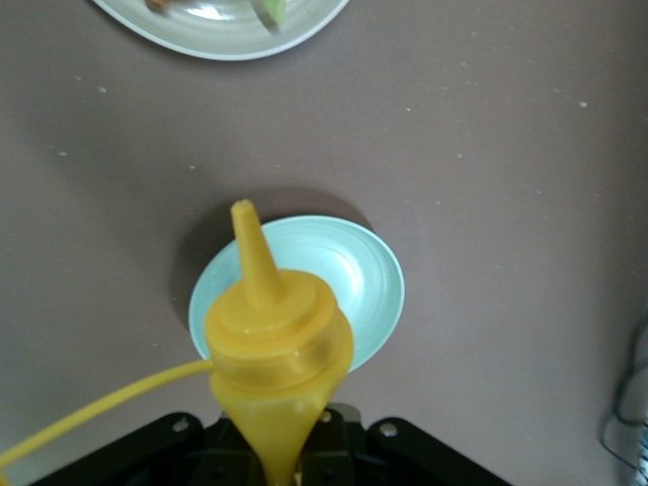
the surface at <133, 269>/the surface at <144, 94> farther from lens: the surface at <133, 269>
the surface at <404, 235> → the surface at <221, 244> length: 6.7in
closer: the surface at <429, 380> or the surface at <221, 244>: the surface at <221, 244>
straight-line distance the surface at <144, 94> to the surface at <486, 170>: 11.6in
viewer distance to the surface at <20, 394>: 14.3in
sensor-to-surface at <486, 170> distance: 14.4in
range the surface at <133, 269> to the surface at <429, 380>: 14.6in
